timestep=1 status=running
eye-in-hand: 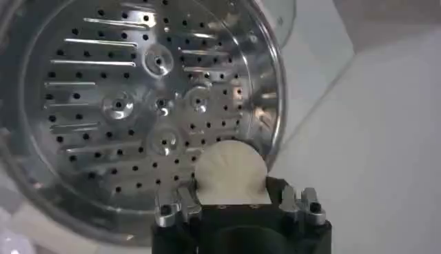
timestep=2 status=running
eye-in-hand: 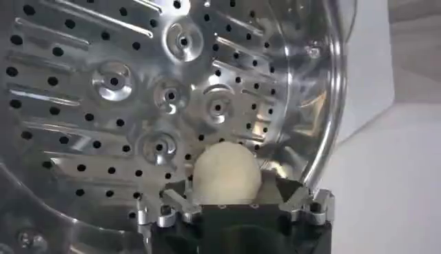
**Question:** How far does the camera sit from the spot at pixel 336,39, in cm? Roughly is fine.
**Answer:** 19cm

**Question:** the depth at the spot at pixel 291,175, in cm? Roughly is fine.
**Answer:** 24cm

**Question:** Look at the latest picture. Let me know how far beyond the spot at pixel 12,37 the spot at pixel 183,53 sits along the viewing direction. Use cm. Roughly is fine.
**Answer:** 5cm

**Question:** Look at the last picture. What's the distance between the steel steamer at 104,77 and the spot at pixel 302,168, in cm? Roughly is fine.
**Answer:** 20cm

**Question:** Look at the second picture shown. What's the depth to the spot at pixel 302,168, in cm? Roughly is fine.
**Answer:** 23cm

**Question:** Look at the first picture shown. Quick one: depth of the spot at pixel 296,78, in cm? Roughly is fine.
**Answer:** 59cm

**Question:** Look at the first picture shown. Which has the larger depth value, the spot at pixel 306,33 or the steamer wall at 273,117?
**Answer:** the spot at pixel 306,33

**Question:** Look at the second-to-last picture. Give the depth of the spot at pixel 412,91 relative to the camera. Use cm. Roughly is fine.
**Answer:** 46cm

